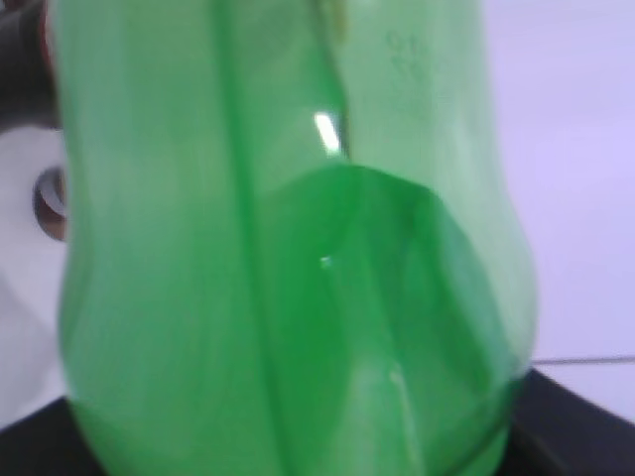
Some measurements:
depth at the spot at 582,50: 38 centimeters
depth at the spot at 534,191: 38 centimeters
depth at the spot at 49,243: 30 centimeters
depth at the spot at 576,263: 37 centimeters
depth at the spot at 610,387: 35 centimeters
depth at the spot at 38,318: 29 centimeters
